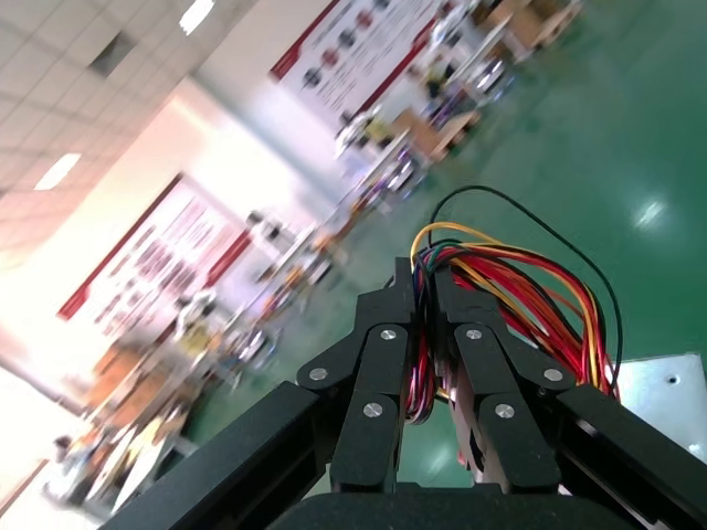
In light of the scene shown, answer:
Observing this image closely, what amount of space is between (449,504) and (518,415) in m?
0.03

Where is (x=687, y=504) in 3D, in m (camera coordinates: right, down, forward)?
(0.053, 0.038, 0.070)

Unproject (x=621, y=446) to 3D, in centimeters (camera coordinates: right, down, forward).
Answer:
(4.9, 3.3, 8.2)

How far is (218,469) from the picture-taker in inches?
3.28

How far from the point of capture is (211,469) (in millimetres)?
84

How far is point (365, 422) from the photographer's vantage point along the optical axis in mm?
91

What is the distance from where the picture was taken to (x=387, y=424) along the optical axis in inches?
3.57

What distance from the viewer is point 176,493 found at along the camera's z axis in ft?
0.26

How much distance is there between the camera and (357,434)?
8.8 centimetres

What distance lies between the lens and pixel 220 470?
0.08 metres

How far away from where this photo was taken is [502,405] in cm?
9.4

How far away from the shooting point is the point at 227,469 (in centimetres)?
8.3

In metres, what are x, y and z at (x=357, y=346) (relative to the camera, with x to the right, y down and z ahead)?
(0.001, 0.020, 0.120)
